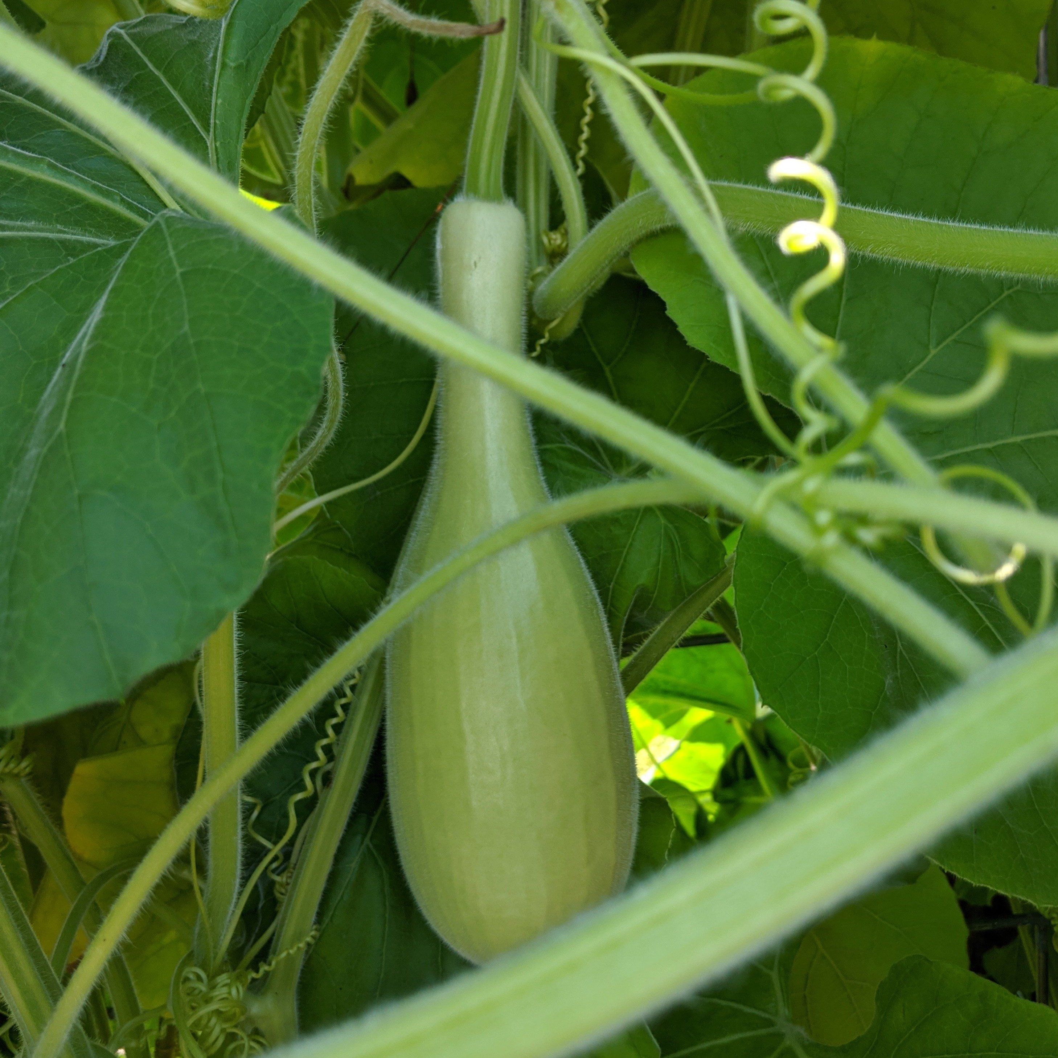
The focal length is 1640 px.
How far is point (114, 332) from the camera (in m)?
0.529
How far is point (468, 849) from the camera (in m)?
0.587
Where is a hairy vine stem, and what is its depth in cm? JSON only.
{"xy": [215, 760], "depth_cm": 60.7}
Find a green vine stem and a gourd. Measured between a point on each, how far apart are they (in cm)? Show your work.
Green vine stem: at (320, 859), depth: about 65.6 cm
Gourd: at (503, 659), depth: about 58.6 cm
Offset across the image: about 11.3 cm
Depth offset = 65.6 - 58.6 = 7.0 cm
Total distance = sqrt(offset across the image^2 + depth offset^2) = sqrt(11.3^2 + 7.0^2) = 13.3 cm
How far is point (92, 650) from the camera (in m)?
0.489
